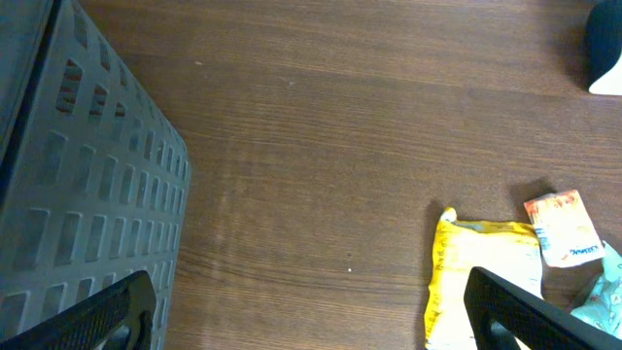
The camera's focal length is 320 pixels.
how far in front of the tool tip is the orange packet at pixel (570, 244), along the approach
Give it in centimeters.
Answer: 20.1
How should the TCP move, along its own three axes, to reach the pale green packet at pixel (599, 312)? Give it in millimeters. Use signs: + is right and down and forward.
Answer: [298, 198, 159]
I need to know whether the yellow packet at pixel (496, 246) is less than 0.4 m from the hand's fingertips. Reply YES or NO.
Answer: YES
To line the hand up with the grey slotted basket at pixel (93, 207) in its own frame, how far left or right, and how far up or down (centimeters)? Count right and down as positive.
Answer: [-13.2, 2.9]
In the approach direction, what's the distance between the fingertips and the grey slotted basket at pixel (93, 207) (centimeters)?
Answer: 9.1
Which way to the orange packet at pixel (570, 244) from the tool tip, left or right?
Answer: right
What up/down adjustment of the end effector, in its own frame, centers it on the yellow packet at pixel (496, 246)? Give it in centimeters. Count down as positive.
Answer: 14.8
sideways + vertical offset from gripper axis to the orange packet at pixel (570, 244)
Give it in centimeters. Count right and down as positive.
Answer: [28.0, 14.3]
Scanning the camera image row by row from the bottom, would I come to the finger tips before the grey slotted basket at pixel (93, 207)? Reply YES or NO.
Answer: YES
